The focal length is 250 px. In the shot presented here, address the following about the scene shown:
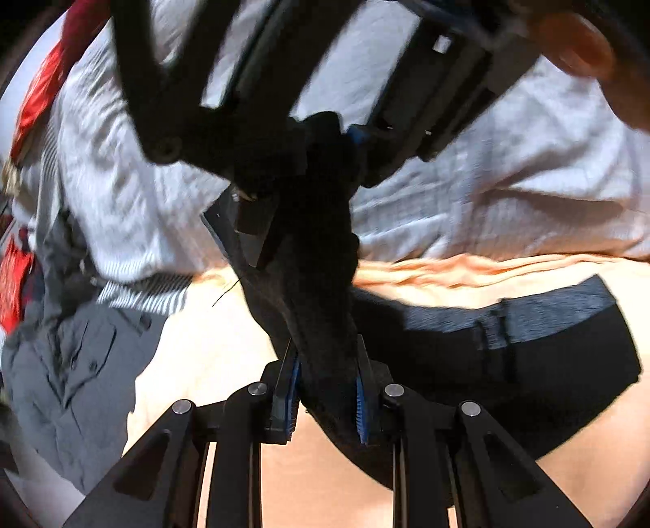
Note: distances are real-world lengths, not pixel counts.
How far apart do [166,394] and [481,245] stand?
432mm

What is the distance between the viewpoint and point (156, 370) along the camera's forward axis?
0.821 ft

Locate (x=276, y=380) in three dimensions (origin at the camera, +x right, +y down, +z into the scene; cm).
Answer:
(-1.8, 3.8, 8.4)

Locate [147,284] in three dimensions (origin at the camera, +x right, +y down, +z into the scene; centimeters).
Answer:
(-33.3, 1.6, 37.9)

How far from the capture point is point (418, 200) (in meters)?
0.247

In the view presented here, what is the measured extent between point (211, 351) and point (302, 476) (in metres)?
0.173

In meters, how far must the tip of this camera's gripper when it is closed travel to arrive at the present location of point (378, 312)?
0.157

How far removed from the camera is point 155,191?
256 millimetres

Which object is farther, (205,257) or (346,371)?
(205,257)

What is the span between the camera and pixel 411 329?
0.257m

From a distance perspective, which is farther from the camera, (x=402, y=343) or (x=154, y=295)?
(x=154, y=295)

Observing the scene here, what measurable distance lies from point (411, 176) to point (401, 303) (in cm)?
14.4

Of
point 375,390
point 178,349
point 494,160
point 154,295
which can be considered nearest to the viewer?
point 375,390

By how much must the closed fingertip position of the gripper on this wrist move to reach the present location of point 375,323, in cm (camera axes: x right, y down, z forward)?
(5.4, 1.8, 13.5)

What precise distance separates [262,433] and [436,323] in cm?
24.1

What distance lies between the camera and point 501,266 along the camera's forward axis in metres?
0.278

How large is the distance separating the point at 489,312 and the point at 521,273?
0.093 m

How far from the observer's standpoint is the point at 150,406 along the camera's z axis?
0.715 ft

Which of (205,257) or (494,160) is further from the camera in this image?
(205,257)

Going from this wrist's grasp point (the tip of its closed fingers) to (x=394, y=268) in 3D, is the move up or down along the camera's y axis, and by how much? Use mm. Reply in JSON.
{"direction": "up", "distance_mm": 44}

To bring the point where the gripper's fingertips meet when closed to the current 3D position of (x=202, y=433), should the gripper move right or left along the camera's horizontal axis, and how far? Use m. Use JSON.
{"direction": "left", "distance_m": 0.039}

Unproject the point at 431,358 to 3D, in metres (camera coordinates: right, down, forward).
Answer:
(0.108, 0.084, 0.231)

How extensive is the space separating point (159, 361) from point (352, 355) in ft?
0.958

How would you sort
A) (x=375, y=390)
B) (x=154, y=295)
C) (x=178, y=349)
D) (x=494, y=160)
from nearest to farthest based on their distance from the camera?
(x=375, y=390), (x=494, y=160), (x=178, y=349), (x=154, y=295)

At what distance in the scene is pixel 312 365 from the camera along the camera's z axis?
9.0 centimetres

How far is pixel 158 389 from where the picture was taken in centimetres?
23.2

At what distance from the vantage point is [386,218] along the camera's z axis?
0.856ft
